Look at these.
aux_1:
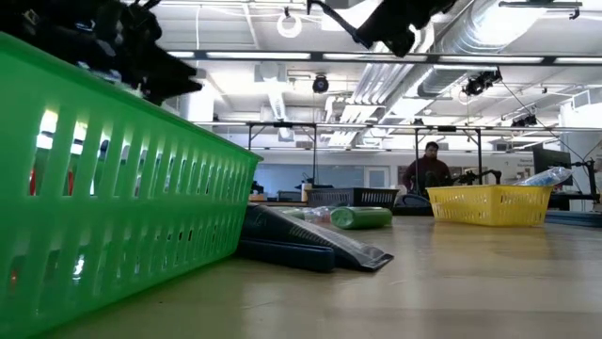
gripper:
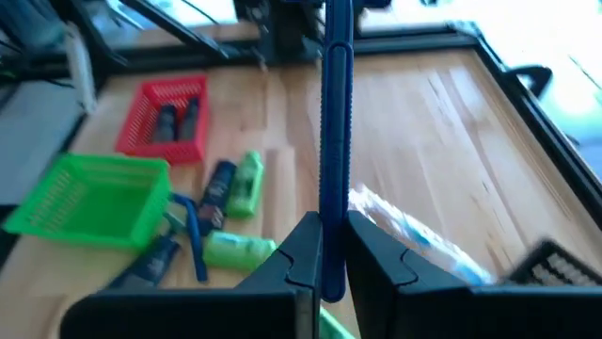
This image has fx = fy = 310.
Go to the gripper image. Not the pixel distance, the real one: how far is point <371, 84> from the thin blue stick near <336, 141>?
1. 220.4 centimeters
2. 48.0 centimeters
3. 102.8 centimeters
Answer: 2. 48.0 centimeters
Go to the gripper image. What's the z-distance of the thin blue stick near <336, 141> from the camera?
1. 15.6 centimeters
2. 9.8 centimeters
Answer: 2. 9.8 centimeters
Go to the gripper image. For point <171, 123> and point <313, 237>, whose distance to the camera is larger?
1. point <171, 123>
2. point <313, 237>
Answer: 1. point <171, 123>
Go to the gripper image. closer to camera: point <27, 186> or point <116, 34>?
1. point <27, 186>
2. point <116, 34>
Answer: 1. point <27, 186>
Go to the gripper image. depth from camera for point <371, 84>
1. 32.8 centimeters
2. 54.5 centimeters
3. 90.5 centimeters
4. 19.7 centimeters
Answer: 2. 54.5 centimeters
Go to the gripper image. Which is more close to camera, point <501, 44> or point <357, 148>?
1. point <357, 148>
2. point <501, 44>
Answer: 1. point <357, 148>
